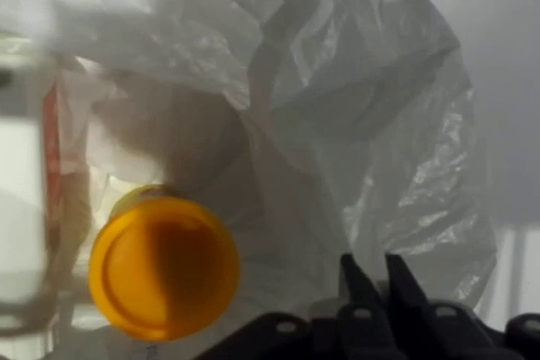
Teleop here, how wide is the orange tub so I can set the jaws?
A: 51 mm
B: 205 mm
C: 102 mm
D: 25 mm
A
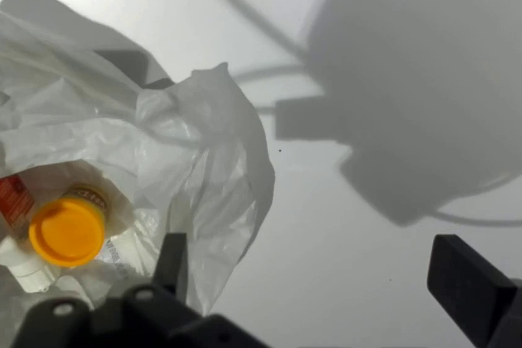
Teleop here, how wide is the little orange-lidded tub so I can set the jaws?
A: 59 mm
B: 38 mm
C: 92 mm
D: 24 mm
A
